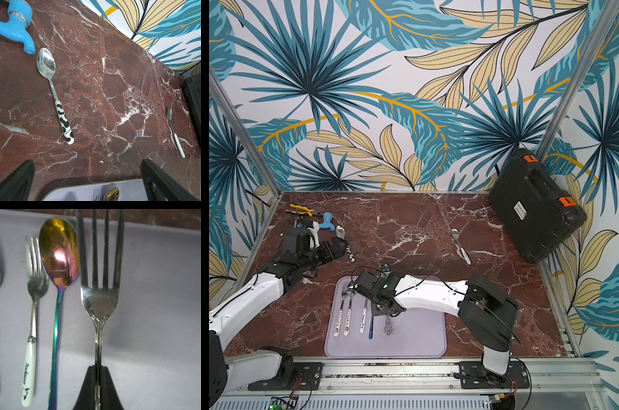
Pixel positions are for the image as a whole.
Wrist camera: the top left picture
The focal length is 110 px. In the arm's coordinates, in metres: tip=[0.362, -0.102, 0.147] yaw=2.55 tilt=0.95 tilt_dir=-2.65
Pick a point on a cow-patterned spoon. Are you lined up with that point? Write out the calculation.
Cow-patterned spoon: pixel (64, 120)
Spot straight below the gripper: (47, 152)
Error right in the picture ~ 0.023 m
Error up in the picture ~ 0.054 m
Picture right, in the arm's axes = (cos(yaw), sin(yaw)) = (cos(2.55), sin(2.55)) = (-0.830, 0.558)
Picture up, in the arm's axes = (-sin(yaw), cos(yaw)) = (-0.558, -0.830)
Move = error right * picture right + error up * picture up = 0.023 * (-0.830, 0.558) + 0.054 * (-0.558, -0.830) = (-0.049, -0.032) m
New position = tip + move = (0.362, -0.102) + (-0.049, -0.032) = (0.313, -0.134) m
Distance to move = sqrt((-0.049)**2 + (-0.032)**2) = 0.059 m
Lined up (within 0.02 m)? 0.059 >= 0.02, so no
